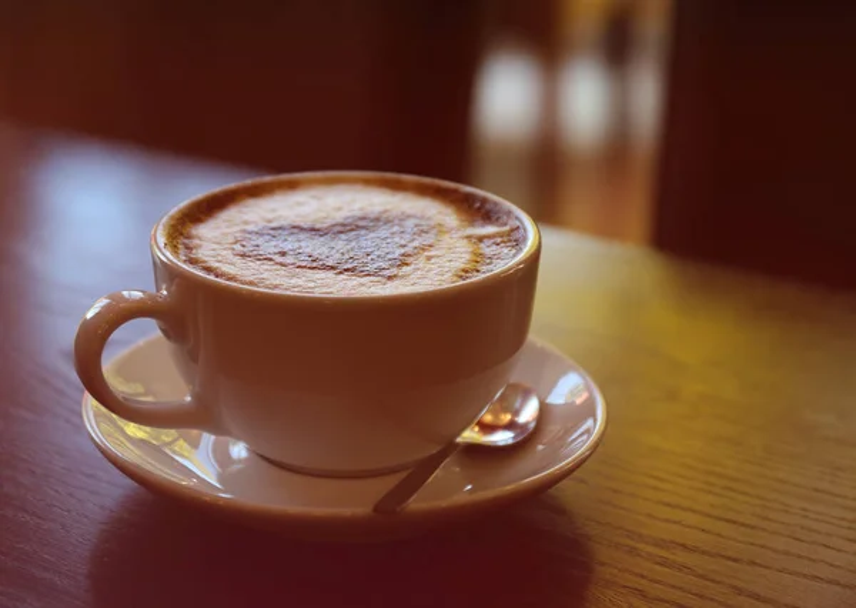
- Guess the length of the white saucer. In m, please.
- 0.133 meters
- how long is the thing, the white ceramic cup at pixel (323, 351)
In m, please.
- 0.116 meters
